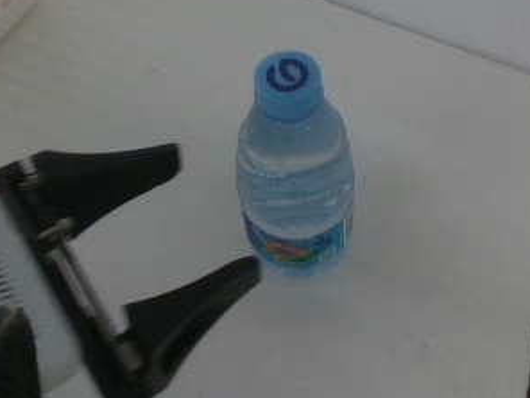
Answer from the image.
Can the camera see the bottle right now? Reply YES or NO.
YES
